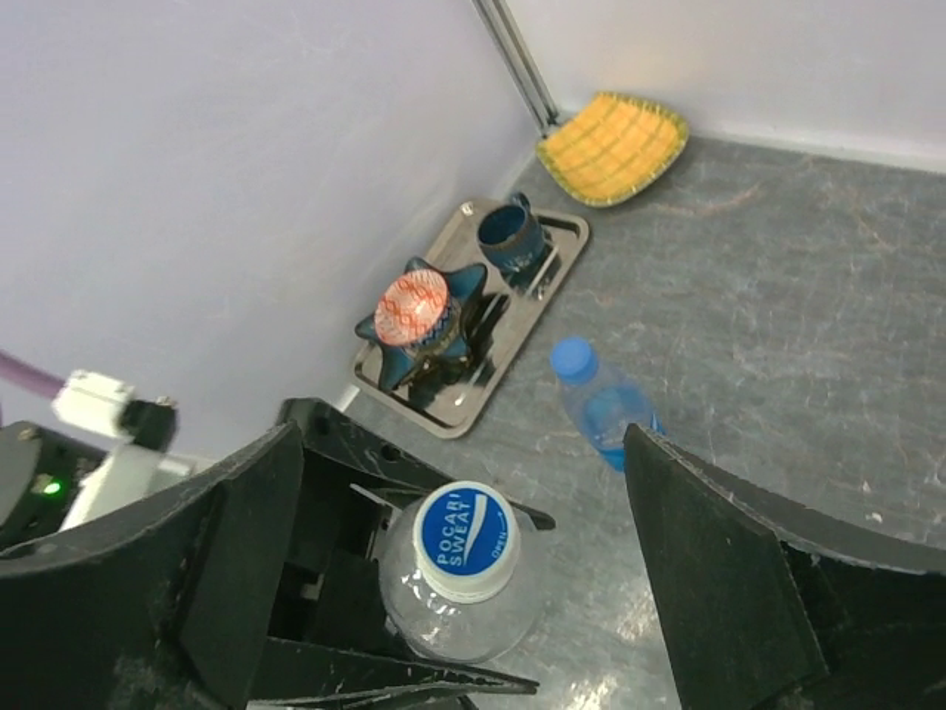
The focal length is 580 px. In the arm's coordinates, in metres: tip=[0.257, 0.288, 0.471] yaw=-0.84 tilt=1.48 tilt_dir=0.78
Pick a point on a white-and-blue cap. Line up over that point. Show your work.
White-and-blue cap: at (463, 540)
Going straight down, the gripper lands at: (730, 651)
Gap right in the image ≈ -0.015 m
Gap up in the image ≈ -0.018 m, after correcting for the viewing angle (in raw pixels, the point is above the landing spot)
Image right, in the arm's axes = (cos(yaw), sin(yaw)) = (cos(-0.84), sin(-0.84)) = (0.667, -0.745)
Image up, in the arm's axes = (-sin(yaw), cos(yaw)) = (0.745, 0.667)
Move = gap right × image right + gap up × image up = -0.015 × (0.667, -0.745) + (-0.018) × (0.745, 0.667) = (-0.023, -0.001) m
Goal = tip + move = (0.257, 0.288) + (-0.023, -0.001) = (0.234, 0.287) m
Distance to move = √((-0.023)² + (-0.001)²) = 0.023 m
Lined up to begin with (within 0.02 m)? 0.023 ≥ 0.02, so no
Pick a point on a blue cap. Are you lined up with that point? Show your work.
Blue cap: at (572, 360)
Going straight down, the gripper lands at: (730, 651)
Gap right in the image ≈ -0.036 m
Gap up in the image ≈ 0.170 m
Image right, in the arm's axes = (cos(yaw), sin(yaw)) = (cos(-0.84), sin(-0.84)) = (0.667, -0.745)
Image up, in the arm's axes = (-sin(yaw), cos(yaw)) = (0.745, 0.667)
Move = gap right × image right + gap up × image up = -0.036 × (0.667, -0.745) + 0.170 × (0.745, 0.667) = (0.103, 0.140) m
Goal = tip + move = (0.257, 0.288) + (0.103, 0.140) = (0.360, 0.428) m
Distance to move = √(0.103² + 0.140²) = 0.174 m
Lined up (within 0.02 m)? 0.174 ≥ 0.02, so no
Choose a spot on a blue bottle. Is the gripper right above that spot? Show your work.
Blue bottle: at (606, 411)
Going straight down, the gripper lands at: (730, 651)
Gap right in the image ≈ -0.033 m
Gap up in the image ≈ 0.157 m
Image right, in the arm's axes = (cos(yaw), sin(yaw)) = (cos(-0.84), sin(-0.84)) = (0.667, -0.745)
Image up, in the arm's axes = (-sin(yaw), cos(yaw)) = (0.745, 0.667)
Move = gap right × image right + gap up × image up = -0.033 × (0.667, -0.745) + 0.157 × (0.745, 0.667) = (0.095, 0.129) m
Goal = tip + move = (0.257, 0.288) + (0.095, 0.129) = (0.352, 0.417) m
Distance to move = √(0.095² + 0.129²) = 0.160 m
Lined up (within 0.02 m)? 0.160 ≥ 0.02, so no
